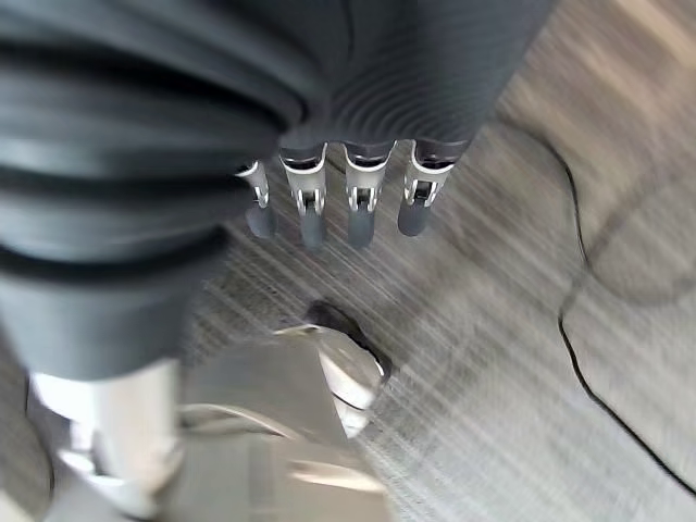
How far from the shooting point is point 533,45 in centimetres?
50.6

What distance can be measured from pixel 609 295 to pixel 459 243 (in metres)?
0.246

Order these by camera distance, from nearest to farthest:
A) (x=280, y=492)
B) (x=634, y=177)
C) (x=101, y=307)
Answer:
(x=101, y=307), (x=280, y=492), (x=634, y=177)

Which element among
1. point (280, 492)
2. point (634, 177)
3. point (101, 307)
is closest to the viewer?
point (101, 307)

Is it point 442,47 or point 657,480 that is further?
point 657,480

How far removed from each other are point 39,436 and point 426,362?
2.695ft

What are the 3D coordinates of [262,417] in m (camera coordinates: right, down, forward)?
(-0.039, 0.077, 0.191)

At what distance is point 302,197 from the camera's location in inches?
6.08

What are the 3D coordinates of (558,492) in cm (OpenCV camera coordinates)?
(40.4, 37.9, 61.1)

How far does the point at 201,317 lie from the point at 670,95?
83.4cm

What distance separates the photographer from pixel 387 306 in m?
0.600

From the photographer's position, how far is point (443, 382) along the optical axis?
1.999ft

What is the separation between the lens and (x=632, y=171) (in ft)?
1.679

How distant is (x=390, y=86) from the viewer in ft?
0.232

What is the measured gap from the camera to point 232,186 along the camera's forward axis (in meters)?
0.059

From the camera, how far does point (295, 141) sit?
0.287 ft

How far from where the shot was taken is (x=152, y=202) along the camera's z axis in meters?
0.047

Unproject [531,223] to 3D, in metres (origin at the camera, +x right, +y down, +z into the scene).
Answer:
(0.316, -0.089, 0.544)

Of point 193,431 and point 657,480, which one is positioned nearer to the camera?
point 193,431

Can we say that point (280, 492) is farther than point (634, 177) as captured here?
No

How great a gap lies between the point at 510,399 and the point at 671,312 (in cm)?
28.0

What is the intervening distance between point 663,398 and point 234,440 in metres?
0.716
